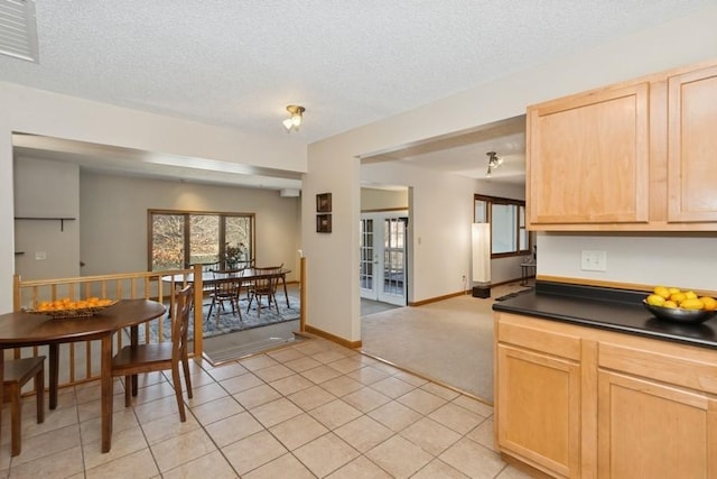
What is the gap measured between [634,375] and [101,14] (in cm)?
322

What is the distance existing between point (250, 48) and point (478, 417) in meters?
3.01

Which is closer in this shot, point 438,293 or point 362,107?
point 362,107

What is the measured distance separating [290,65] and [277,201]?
6.59 meters

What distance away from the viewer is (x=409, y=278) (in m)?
6.02

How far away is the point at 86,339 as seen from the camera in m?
2.02

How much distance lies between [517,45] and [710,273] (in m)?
1.67

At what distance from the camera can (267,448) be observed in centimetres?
210

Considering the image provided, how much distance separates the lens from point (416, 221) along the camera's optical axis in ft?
19.5

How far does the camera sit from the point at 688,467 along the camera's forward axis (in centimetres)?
137

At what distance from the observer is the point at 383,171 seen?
17.5ft

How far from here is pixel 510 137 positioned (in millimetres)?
4020

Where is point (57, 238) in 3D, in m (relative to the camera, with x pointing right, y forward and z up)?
(-4.65, 5.09, 0.02)

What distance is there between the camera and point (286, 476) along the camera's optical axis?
1854mm

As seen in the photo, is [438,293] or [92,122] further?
[438,293]

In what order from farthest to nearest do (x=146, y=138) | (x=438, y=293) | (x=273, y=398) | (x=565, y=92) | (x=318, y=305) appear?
(x=438, y=293), (x=318, y=305), (x=146, y=138), (x=273, y=398), (x=565, y=92)

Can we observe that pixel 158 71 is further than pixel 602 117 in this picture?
Yes

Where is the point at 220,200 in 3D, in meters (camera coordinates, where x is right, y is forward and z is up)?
(-3.23, 7.70, 0.92)

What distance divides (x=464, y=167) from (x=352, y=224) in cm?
307

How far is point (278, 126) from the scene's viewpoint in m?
3.68

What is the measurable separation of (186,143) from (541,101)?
3.29m

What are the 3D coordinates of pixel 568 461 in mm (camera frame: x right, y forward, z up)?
(1059, 1661, -1118)

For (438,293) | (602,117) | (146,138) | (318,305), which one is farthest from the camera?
(438,293)
